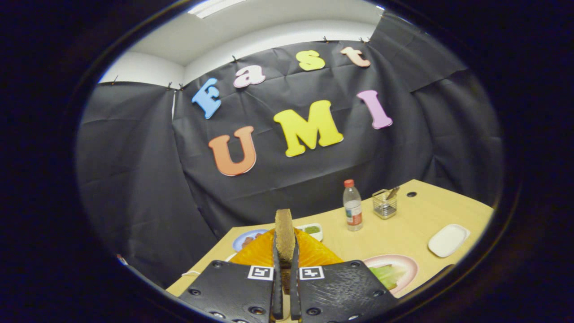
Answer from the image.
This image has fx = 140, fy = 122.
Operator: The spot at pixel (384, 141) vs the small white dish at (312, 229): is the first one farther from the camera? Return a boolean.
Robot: true
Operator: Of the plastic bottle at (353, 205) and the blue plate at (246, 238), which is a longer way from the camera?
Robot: blue plate
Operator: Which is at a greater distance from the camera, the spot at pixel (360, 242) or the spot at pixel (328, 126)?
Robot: spot at pixel (328, 126)
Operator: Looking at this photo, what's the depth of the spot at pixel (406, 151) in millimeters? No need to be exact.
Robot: 774
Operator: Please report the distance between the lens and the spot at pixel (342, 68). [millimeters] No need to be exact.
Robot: 769
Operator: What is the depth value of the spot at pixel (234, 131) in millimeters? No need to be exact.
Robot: 863
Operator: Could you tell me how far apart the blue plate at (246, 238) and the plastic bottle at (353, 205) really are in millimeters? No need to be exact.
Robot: 513
